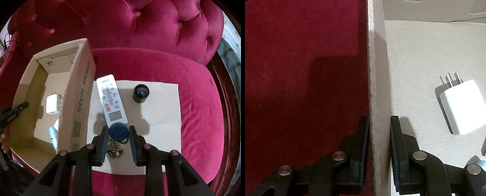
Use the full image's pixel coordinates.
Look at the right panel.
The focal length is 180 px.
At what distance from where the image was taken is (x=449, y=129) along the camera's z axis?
7.07 inches

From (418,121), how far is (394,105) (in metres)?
0.03

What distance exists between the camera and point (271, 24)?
9.68 inches

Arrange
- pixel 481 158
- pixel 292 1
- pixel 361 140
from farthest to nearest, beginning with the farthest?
pixel 292 1
pixel 481 158
pixel 361 140

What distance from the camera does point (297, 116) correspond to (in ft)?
0.64

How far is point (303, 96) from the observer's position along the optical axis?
0.662 feet

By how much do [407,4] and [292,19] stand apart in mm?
178

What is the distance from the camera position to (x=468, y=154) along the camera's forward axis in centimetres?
16.9

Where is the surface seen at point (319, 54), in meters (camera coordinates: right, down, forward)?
(-0.061, -0.055, 0.219)

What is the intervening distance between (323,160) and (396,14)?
199mm

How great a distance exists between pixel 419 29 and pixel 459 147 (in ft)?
0.52

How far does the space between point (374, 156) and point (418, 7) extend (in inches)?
7.66

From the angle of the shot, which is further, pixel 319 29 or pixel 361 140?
pixel 319 29

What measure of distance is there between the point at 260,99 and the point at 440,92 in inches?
8.88

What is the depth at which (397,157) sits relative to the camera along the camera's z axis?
0.08 m

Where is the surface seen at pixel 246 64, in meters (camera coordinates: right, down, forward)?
(-0.183, -0.044, 0.222)

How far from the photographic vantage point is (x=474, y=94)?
0.16 meters

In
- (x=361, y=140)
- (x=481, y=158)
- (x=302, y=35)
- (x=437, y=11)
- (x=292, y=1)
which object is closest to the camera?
(x=361, y=140)

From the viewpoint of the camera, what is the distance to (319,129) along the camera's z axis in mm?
188

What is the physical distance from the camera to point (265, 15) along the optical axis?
0.840ft

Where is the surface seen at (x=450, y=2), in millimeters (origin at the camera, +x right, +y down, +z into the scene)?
(107, -118, 180)

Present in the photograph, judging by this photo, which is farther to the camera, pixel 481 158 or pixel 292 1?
pixel 292 1

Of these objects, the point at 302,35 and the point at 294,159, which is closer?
the point at 294,159
